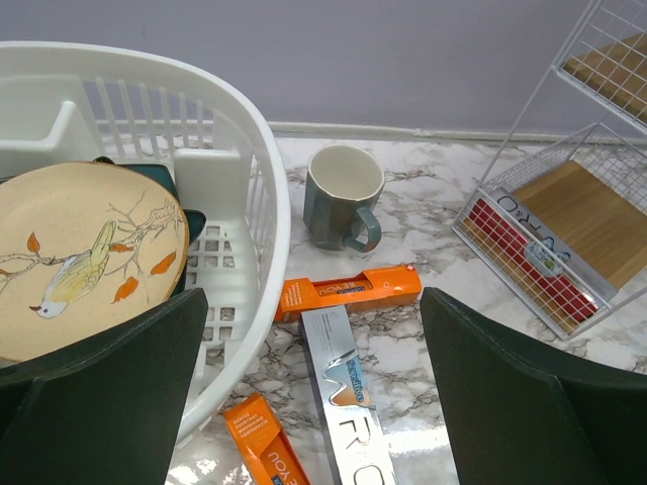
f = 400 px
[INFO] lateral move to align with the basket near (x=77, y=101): Left: 26.5 centimetres
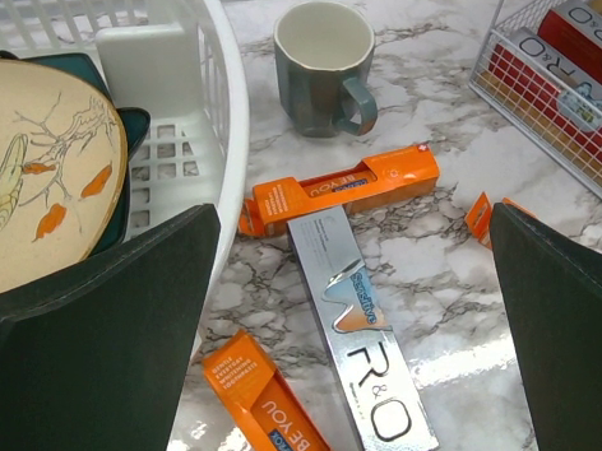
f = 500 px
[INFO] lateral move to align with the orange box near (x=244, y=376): Left: 7.9 centimetres
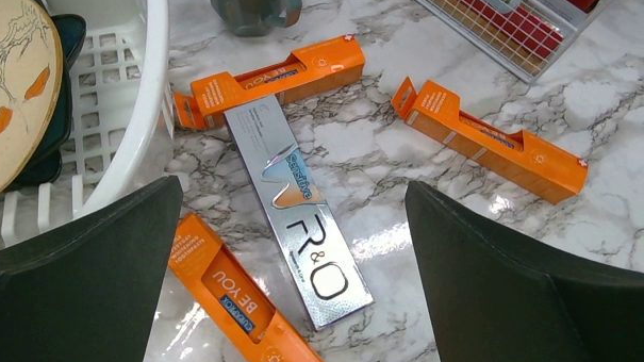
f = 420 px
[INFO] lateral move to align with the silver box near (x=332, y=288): Right: 2.5 centimetres
